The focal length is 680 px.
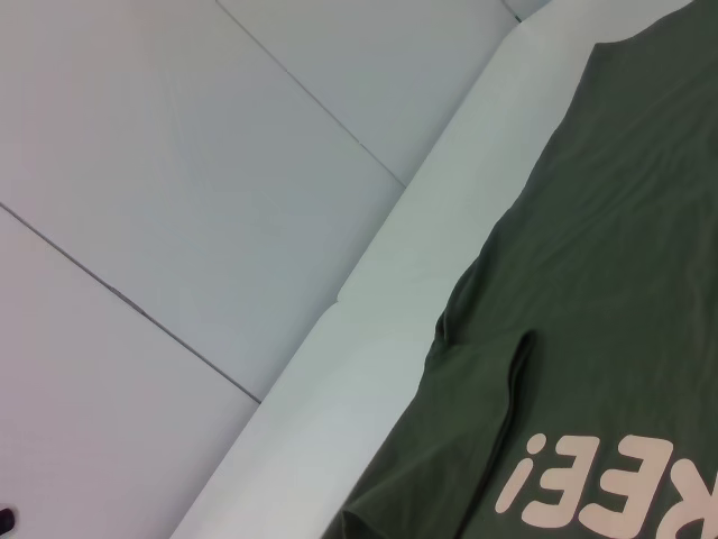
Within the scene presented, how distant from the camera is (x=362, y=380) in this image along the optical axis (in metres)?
0.660

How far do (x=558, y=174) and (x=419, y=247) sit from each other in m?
0.216

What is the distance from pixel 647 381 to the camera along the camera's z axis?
360 millimetres

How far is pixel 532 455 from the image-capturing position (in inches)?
15.42

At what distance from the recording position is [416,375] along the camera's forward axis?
579mm

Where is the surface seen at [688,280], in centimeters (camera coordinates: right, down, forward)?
(18.2, 0.5, 38.7)

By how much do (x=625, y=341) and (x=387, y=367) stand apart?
0.277m

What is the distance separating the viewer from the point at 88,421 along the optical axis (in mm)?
776

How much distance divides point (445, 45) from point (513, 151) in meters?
0.386

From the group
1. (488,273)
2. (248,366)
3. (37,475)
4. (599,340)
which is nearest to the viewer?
(599,340)

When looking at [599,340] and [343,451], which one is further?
[343,451]

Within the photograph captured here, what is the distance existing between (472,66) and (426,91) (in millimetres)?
101

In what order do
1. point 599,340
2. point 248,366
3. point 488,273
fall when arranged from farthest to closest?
1. point 248,366
2. point 488,273
3. point 599,340

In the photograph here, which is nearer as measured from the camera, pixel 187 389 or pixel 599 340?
pixel 599 340

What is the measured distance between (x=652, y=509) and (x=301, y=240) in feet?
2.212

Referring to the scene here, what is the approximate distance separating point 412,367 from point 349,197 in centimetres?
42.7

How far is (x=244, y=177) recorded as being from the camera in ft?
2.940

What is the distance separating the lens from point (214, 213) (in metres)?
0.872

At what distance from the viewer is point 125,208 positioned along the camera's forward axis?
818mm

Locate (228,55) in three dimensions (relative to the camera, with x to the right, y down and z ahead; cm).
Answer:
(-18.0, -28.5, 90.0)

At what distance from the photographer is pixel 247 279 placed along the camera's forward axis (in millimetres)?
885

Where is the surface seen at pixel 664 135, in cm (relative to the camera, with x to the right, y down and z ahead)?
(22.5, -10.3, 51.5)

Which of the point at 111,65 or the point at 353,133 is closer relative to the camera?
the point at 111,65
